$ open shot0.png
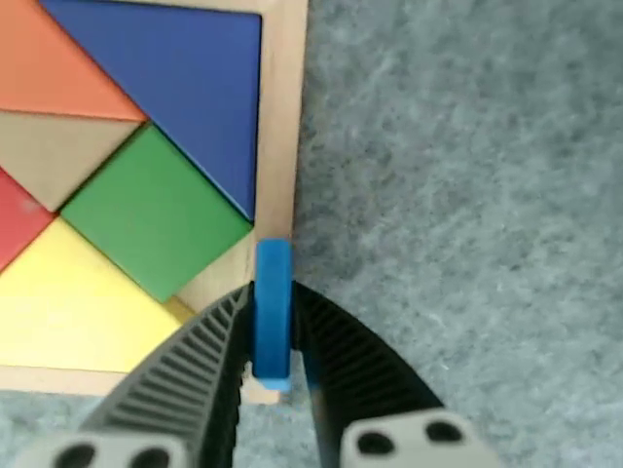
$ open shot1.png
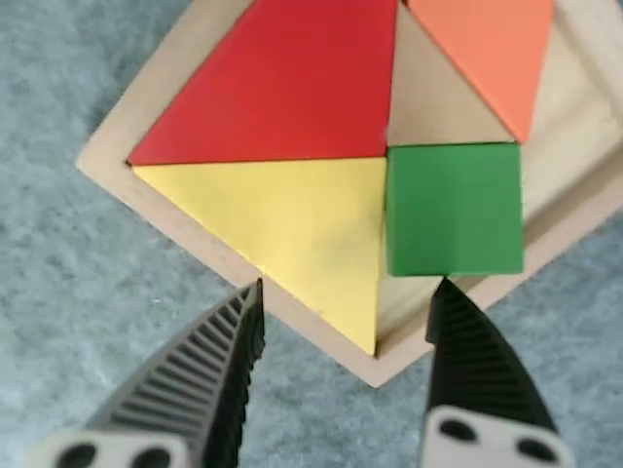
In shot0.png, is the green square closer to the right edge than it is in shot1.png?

No.

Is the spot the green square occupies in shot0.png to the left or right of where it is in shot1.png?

Left.

